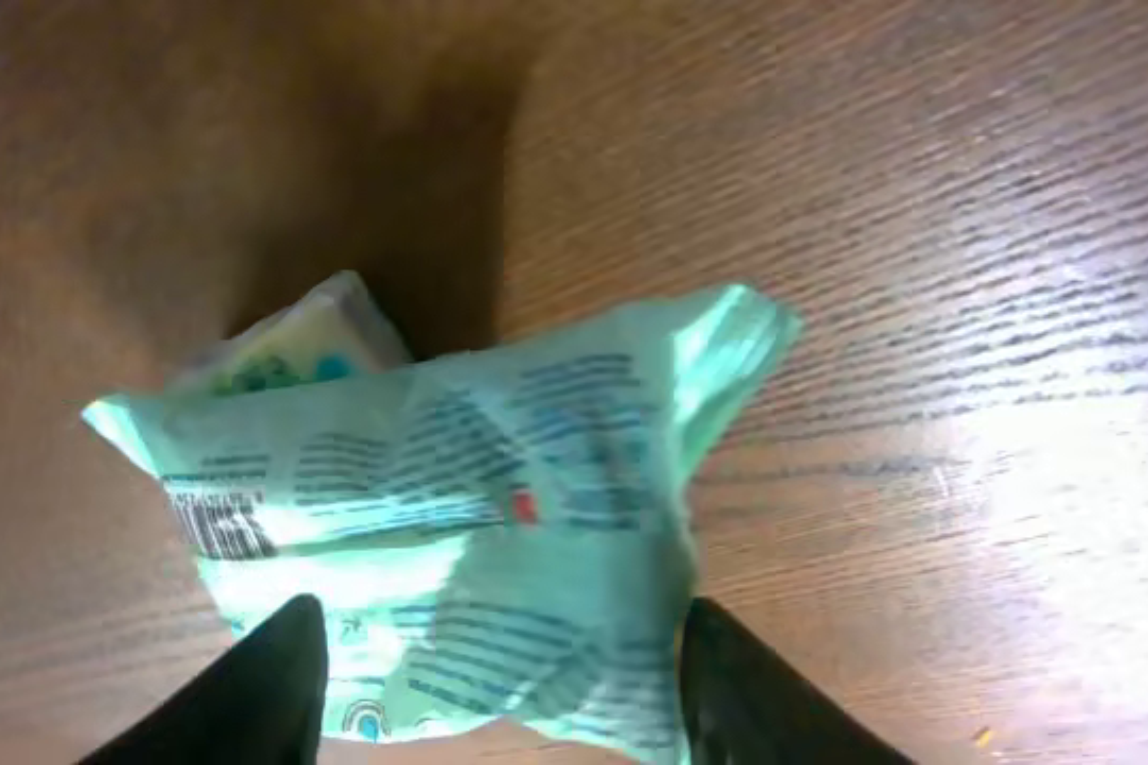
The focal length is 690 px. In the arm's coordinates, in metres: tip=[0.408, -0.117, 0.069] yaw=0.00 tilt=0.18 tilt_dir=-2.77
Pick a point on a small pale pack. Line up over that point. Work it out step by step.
Small pale pack: at (302, 341)
Where the gripper would land: (498, 622)
Error right in the image ≈ -0.046 m
Error up in the image ≈ 0.019 m
Image right, in the arm's axes = (cos(yaw), sin(yaw)) = (cos(0.00), sin(0.00)) = (1.000, 0.000)
Image up, in the arm's axes = (-sin(yaw), cos(yaw)) = (0.000, 1.000)
Move = error right * image right + error up * image up = -0.046 * (1.000, 0.000) + 0.019 * (0.000, 1.000) = (-0.046, 0.019) m
New position = tip + move = (0.408, -0.117) + (-0.046, 0.019) = (0.362, -0.098) m
Length of the move = sqrt((-0.046)^2 + 0.019^2) = 0.050 m
Lined up before moving (within 0.02 m)? 0.050 >= 0.02, so no
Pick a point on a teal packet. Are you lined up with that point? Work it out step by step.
Teal packet: at (464, 511)
Where the gripper would land: (498, 622)
Error right in the image ≈ -0.007 m
Error up in the image ≈ 0.011 m
Image right, in the arm's axes = (cos(yaw), sin(yaw)) = (cos(0.00), sin(0.00)) = (1.000, 0.000)
Image up, in the arm's axes = (-sin(yaw), cos(yaw)) = (0.000, 1.000)
Move = error right * image right + error up * image up = -0.007 * (1.000, 0.000) + 0.011 * (0.000, 1.000) = (-0.007, 0.011) m
New position = tip + move = (0.408, -0.117) + (-0.007, 0.011) = (0.401, -0.106) m
Length of the move = sqrt((-0.007)^2 + 0.011^2) = 0.013 m
Lined up (within 0.02 m)? 0.013 < 0.02, so yes
